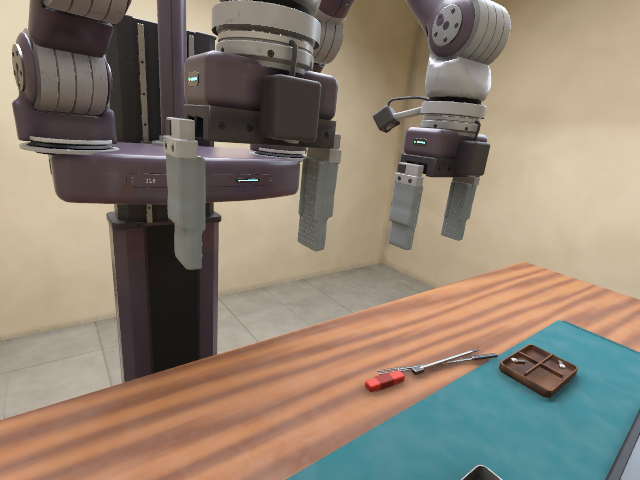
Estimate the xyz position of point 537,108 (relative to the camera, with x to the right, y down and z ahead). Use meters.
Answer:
(1.323, -0.800, 2.171)

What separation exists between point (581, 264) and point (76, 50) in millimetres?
2470

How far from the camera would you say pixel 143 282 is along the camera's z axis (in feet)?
2.777

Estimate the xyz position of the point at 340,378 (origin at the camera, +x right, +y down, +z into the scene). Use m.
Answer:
(0.035, 0.237, 0.610)

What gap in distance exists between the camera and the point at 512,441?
50.7 cm

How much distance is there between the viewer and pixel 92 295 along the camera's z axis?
1947mm

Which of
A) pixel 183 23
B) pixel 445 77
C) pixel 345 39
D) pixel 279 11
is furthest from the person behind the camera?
pixel 345 39

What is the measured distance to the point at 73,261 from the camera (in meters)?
1.846

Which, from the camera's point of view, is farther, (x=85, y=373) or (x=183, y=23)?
(x=85, y=373)

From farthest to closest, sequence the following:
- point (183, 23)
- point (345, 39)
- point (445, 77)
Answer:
1. point (345, 39)
2. point (183, 23)
3. point (445, 77)

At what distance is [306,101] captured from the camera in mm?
215

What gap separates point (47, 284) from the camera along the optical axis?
1.807 m

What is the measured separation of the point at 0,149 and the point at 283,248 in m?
1.616

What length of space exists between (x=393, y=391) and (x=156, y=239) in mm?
614

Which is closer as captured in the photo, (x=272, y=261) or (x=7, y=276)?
(x=7, y=276)

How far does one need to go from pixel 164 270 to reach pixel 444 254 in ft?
7.745

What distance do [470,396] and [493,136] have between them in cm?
224.4

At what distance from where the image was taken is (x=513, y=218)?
7.716ft

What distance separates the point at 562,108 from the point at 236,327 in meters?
2.277

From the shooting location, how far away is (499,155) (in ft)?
7.815

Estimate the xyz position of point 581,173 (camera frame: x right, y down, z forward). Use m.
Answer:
(1.485, -0.378, 2.027)

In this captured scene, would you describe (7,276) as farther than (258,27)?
Yes

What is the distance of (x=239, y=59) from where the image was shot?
0.206m
